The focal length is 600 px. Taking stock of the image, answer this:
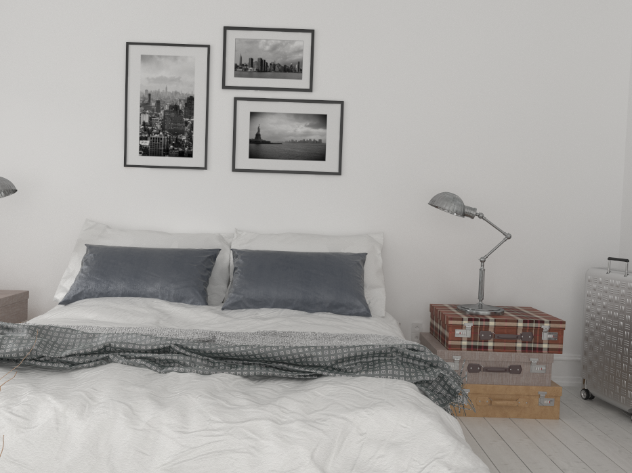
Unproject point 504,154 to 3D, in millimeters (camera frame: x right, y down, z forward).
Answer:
(1245, -542, 3994)

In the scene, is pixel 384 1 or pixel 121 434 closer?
pixel 121 434

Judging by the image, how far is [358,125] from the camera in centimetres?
397

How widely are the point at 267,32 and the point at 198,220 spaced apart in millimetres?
1312

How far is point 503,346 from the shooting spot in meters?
3.32

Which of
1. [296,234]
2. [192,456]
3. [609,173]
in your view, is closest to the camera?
[192,456]

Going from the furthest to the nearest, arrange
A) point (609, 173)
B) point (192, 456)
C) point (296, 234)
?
point (609, 173) > point (296, 234) > point (192, 456)

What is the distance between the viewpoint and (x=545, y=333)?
3.32 meters

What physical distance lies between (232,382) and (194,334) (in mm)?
484

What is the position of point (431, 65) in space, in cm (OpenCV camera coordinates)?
(76, -112, 396)

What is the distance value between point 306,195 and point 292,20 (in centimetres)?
115

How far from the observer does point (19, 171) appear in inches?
155

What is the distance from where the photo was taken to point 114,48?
393cm

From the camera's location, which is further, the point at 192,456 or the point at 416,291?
the point at 416,291

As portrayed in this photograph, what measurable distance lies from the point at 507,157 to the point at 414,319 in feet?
4.06

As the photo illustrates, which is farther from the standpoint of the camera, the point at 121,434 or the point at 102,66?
the point at 102,66

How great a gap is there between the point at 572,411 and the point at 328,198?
1.96 m

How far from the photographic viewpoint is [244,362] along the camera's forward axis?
218 cm

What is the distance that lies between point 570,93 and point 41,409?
11.9 ft

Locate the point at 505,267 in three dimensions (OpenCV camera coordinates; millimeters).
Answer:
(1266, 208, 4023)

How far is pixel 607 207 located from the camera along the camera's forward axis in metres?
4.02

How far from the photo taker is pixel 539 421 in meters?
3.30

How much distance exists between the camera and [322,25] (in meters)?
3.95
